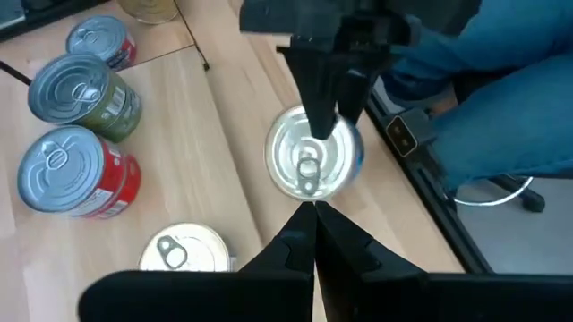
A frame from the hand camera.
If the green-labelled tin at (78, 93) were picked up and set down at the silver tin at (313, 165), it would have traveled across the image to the right.
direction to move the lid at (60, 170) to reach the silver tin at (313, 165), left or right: right
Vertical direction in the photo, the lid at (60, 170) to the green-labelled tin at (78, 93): up.
